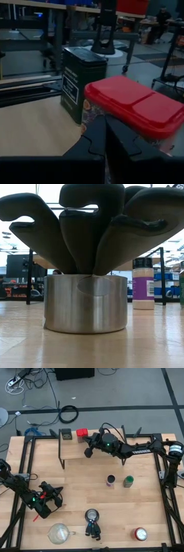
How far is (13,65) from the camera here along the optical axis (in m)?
2.623

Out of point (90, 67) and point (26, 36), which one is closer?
point (90, 67)

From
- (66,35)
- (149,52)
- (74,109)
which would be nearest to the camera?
(74,109)

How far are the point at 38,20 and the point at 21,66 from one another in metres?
0.763

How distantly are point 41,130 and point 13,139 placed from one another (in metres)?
0.031

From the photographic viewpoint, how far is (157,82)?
2.754 metres

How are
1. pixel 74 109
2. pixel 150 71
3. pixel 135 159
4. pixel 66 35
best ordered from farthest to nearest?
1. pixel 150 71
2. pixel 66 35
3. pixel 74 109
4. pixel 135 159

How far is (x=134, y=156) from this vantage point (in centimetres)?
5.7

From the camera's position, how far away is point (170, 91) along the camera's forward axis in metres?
2.458

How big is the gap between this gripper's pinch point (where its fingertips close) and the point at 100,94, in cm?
2.0

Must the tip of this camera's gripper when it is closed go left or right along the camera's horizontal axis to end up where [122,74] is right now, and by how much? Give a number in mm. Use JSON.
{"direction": "right", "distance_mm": 533}

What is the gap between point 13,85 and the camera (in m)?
0.546

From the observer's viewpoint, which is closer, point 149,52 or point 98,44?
point 98,44

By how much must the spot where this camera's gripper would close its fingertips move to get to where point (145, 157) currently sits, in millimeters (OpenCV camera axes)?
(10, 3, -53)

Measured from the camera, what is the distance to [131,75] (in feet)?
9.590

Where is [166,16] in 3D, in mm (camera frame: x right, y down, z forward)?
(2167, -2183, 4841)

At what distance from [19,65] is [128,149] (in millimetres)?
2885

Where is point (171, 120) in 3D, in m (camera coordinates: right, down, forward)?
(0.047, 0.017, 0.099)

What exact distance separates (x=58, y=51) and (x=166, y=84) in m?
1.655

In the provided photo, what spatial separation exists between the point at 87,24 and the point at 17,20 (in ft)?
3.341

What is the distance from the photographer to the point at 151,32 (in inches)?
203.05

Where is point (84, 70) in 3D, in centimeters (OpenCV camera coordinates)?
(-0.8, -2.2, 17.2)

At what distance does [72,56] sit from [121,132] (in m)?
0.124

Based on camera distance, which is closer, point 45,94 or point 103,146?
point 103,146

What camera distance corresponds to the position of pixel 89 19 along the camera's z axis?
2.347m

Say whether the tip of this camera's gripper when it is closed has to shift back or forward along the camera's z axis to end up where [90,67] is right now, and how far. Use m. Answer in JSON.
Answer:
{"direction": "forward", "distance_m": 0.063}

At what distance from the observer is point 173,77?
2.578 metres
